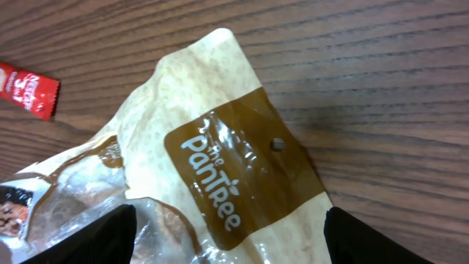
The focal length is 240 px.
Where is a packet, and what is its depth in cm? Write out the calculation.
Position in the image: (28, 89)
Edge pixels: (20, 106), (31, 72)
Apparent size = sqrt((31 - 20)^2 + (106 - 72)^2) = 36 px
Actual size: about 2.9 cm
Distance = focal length * actual size / apparent size = 240 * 2.9 / 36 = 19.3 cm
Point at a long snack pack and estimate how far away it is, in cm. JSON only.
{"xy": [196, 149], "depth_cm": 12.8}
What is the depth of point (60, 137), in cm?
19.2
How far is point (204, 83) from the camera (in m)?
0.136
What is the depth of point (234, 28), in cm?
14.3
